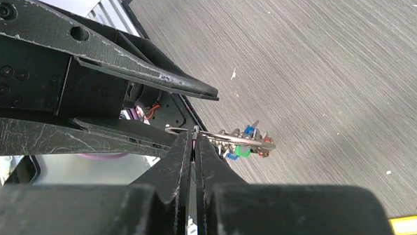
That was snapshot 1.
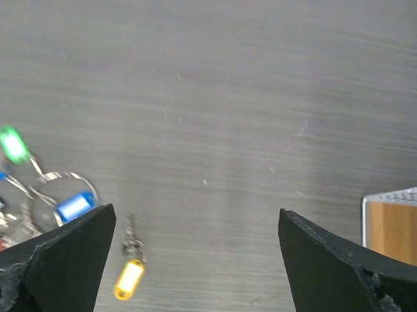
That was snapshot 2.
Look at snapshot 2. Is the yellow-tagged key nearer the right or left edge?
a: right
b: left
b
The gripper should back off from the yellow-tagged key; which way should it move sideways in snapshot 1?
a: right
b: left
b
